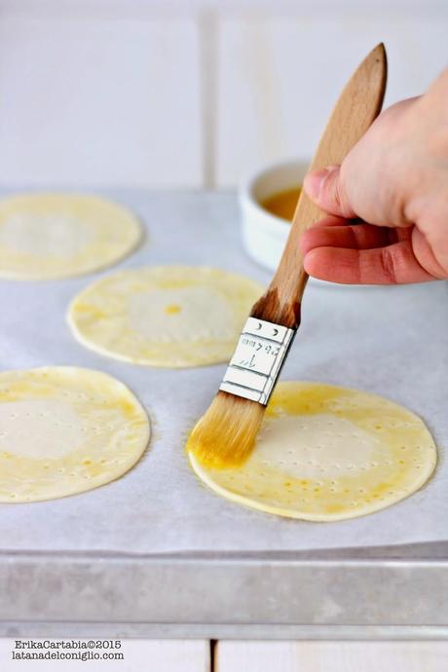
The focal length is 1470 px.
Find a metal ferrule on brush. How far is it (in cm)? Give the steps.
Position in the image: (257, 360)
Edge pixels: (241, 395), (274, 324)
Size in pixels = sqrt((274 - 241)^2 + (395 - 324)^2) = 78 px
Physical size: about 3.5 cm
Depth = focal length * physical size / size in pixels = 1470 * 3.5 / 78 = 66.0 cm
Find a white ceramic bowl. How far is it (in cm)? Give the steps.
Position in the image: (262, 220)
Edge pixels: (257, 261), (278, 164)
Size in pixels = sqrt((278 - 257)^2 + (261 - 164)^2) = 99 px
Physical size: about 5.5 cm
Depth = focal length * physical size / size in pixels = 1470 * 5.5 / 99 = 81.7 cm
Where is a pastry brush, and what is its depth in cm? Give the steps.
Position in the image: (283, 292)
Edge pixels: (213, 465), (380, 44)
Size in pixels = sqrt((380 - 213)^2 + (465 - 44)^2) = 453 px
Physical size: about 20.1 cm
Depth = focal length * physical size / size in pixels = 1470 * 20.1 / 453 = 65.2 cm
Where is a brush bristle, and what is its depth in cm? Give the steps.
Position in the image: (226, 431)
Edge pixels: (201, 463), (251, 401)
Size in pixels = sqrt((251 - 201)^2 + (463 - 401)^2) = 80 px
Physical size: about 3.5 cm
Depth = focal length * physical size / size in pixels = 1470 * 3.5 / 80 = 64.3 cm
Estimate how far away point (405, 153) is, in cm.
60.9
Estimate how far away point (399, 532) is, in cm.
60.7
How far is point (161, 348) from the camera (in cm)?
72.7
